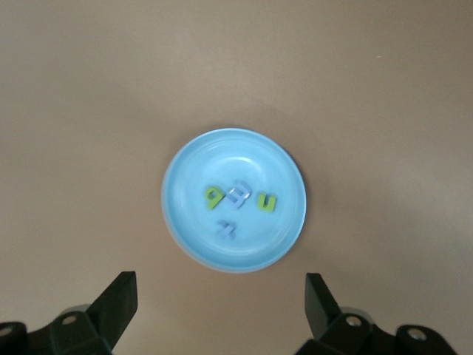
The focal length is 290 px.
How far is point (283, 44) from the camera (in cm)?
36.8
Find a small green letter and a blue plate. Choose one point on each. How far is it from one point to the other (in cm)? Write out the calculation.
Small green letter: at (214, 195), depth ≈ 41.3 cm
Blue plate: at (233, 203), depth ≈ 40.8 cm
Gap across the image ≈ 3.0 cm
Depth gap = 41.3 - 40.8 = 0.5 cm
Distance = √(gap across the image² + depth gap²) = √(3.0² + 0.5²) = 3.0 cm
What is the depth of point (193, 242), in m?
0.417
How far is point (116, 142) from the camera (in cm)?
43.5
